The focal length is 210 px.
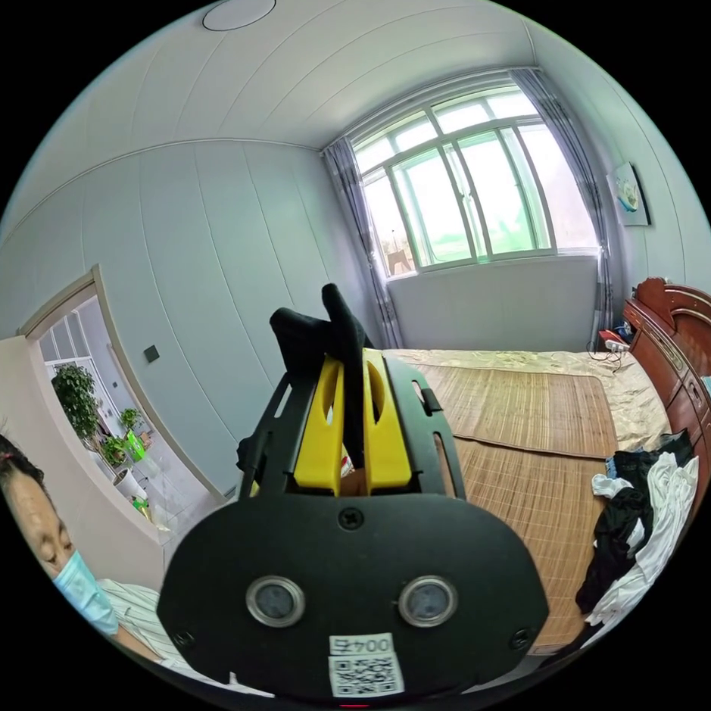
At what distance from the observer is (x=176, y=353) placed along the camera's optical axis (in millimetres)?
1377

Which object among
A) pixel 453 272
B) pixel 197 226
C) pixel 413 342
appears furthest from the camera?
pixel 413 342

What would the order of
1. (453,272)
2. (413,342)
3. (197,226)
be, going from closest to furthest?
(197,226) → (453,272) → (413,342)

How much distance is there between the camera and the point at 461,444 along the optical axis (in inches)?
35.05

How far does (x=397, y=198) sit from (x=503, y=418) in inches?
100.68

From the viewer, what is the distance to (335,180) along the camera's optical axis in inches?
88.95

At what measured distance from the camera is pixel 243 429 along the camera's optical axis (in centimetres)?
183.0

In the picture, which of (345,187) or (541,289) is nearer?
(541,289)

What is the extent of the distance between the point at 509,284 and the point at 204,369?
2950 millimetres

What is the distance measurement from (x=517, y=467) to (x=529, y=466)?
0.181 feet

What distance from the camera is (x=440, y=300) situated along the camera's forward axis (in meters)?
2.35

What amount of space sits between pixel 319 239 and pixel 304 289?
26.35 inches

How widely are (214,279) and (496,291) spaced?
8.841 ft

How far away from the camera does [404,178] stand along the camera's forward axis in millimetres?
2003

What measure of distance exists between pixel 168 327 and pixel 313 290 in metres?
1.53

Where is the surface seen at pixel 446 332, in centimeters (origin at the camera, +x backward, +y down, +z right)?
(-246.9, -28.2, 111.5)

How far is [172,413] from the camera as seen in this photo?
1349mm

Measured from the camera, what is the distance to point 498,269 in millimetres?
1749

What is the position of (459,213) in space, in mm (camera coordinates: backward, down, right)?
(-1820, -1520, 1108)

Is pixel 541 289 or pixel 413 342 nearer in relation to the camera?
pixel 541 289

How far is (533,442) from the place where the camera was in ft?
2.34

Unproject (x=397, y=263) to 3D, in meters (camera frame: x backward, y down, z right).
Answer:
(-2.639, -1.209, 0.559)
